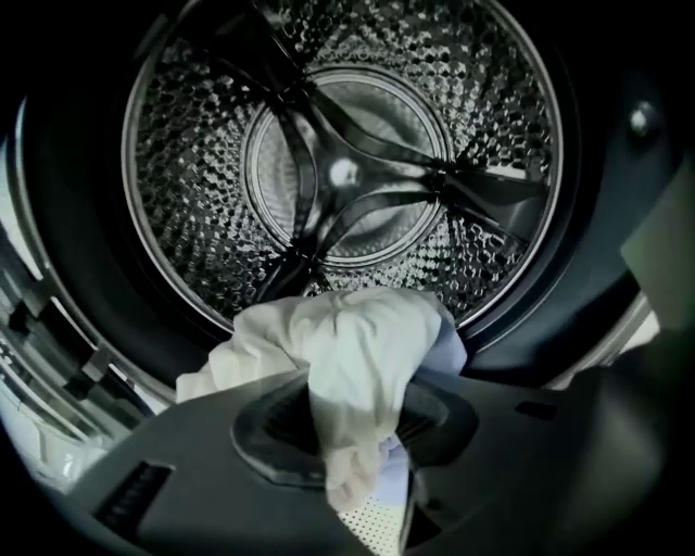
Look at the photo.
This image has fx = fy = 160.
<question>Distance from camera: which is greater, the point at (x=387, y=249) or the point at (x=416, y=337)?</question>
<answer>the point at (x=387, y=249)</answer>
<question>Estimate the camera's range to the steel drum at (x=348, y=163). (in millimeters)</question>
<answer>approx. 354 millimeters</answer>
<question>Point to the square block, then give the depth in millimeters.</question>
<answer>not found</answer>
